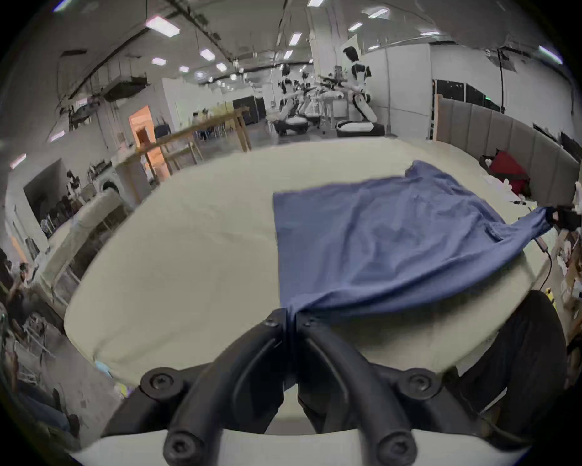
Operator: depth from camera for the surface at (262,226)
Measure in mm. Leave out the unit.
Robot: 420
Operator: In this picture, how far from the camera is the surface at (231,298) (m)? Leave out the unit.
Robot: 0.285
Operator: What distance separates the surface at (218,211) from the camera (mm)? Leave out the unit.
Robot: 511
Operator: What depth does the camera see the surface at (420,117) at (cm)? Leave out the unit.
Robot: 193.3
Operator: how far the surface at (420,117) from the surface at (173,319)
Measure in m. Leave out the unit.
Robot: 3.441
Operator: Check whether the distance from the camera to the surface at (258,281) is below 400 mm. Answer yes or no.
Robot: yes
